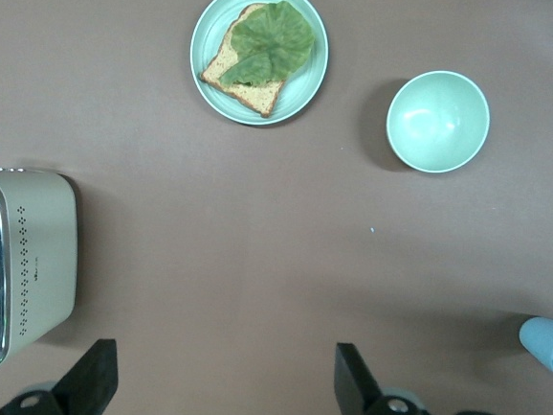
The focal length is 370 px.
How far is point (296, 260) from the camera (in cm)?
58.7
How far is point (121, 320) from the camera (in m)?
0.617
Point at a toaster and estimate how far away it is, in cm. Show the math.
Location: (8, 218)
Opposite edges: (9, 168), (9, 356)
Apparent span = 356 - 168 = 188 px
Physical span: about 24.0 cm
Distance = focal length * physical span / apparent span = 370 * 24.0 / 188 = 47.2 cm
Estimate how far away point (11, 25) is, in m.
0.572
